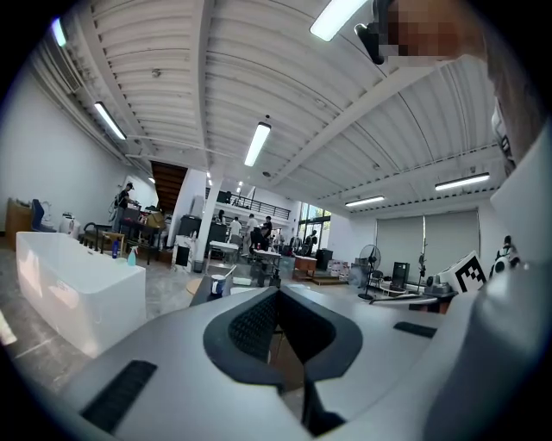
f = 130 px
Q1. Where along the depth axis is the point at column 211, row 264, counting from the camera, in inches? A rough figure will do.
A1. Roughly 115 in

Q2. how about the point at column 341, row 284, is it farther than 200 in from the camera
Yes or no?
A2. No

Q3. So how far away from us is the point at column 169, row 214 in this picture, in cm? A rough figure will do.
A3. Roughly 352 cm

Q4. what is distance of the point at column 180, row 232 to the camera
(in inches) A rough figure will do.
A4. Roughly 119 in

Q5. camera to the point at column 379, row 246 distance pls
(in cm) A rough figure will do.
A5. Roughly 401 cm

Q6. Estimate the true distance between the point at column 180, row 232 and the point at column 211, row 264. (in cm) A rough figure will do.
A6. Roughly 125 cm

